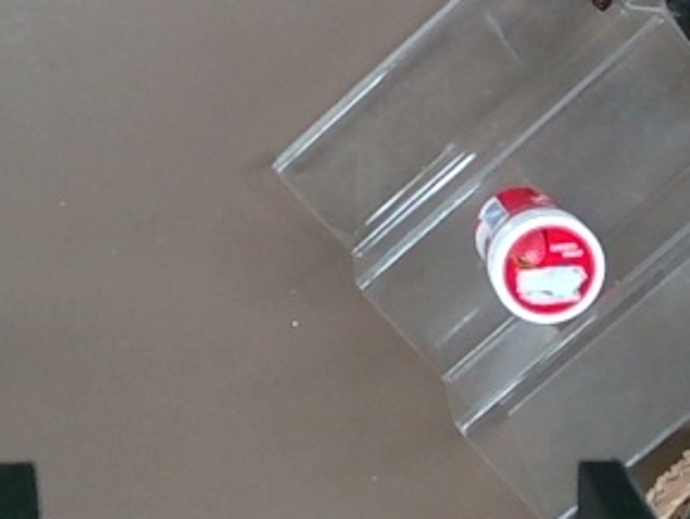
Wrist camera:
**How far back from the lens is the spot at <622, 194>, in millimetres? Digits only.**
597

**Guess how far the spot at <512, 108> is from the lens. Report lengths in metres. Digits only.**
0.585

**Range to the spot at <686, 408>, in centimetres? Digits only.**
54.4

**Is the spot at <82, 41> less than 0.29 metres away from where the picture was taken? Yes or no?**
no

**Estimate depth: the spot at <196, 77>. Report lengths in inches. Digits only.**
23.2

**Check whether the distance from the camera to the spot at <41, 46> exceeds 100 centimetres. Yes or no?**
no

